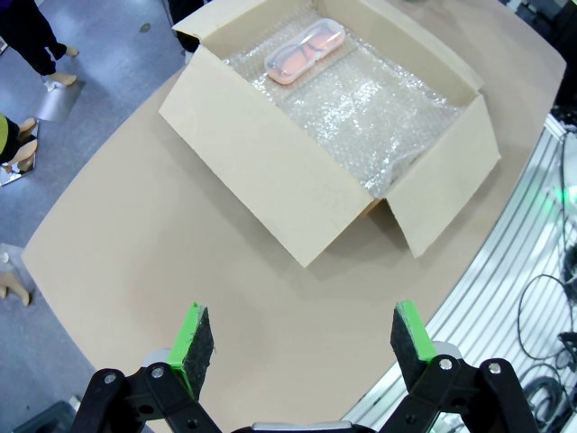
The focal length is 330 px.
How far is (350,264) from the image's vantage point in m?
0.466

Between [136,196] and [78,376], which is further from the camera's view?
[78,376]

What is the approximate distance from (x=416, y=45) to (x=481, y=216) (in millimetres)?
300

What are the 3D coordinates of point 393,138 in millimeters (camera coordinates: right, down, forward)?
(167, -132, 488)

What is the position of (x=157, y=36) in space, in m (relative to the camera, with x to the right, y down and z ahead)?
(-0.781, -1.104, 1.626)

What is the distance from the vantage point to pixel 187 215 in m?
0.483

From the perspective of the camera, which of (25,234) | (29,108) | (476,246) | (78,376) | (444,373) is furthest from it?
(29,108)

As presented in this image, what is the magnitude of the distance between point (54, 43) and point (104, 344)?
1.943 m

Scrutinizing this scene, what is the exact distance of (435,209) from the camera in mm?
415

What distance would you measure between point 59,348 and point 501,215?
6.055 ft

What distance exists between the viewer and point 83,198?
492mm

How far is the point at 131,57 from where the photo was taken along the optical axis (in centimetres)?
159.7

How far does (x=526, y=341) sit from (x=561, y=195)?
38.7cm

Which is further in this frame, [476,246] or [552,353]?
[552,353]

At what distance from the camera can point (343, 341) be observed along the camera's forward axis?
1.456 feet

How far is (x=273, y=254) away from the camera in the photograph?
0.470 meters

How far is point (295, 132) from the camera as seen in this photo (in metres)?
0.400

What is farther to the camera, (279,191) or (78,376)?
(78,376)

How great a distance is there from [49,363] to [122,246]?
140.4cm

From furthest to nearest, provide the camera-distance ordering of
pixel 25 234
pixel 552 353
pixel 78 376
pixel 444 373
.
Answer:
pixel 25 234 > pixel 78 376 > pixel 552 353 > pixel 444 373

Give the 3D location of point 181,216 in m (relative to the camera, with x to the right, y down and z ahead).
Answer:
(-0.163, -0.008, 0.483)

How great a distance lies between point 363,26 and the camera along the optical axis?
0.492 m

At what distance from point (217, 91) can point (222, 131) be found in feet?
0.194
